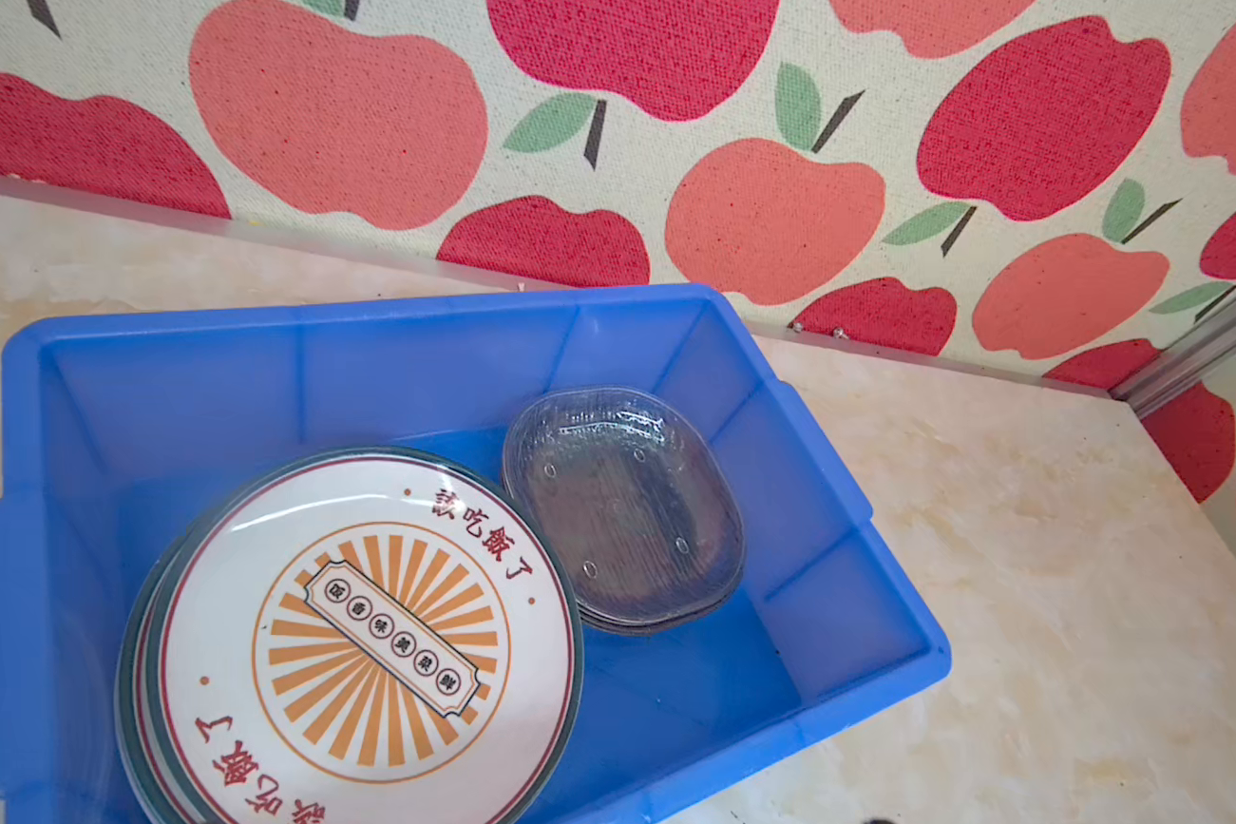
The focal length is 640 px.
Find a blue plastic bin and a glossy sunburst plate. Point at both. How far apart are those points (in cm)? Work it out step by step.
Blue plastic bin: at (150, 409), depth ≈ 29.4 cm
Glossy sunburst plate: at (365, 654), depth ≈ 29.2 cm
Difference in the image plane ≈ 14.5 cm
Depth difference = 29.4 − 29.2 = 0.2 cm
Straight-line distance = √(difference in the image plane² + depth difference²) = √(14.5² + 0.2²) = 14.5 cm
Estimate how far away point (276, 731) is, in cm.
26.5
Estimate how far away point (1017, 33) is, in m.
0.437
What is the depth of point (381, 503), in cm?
32.6
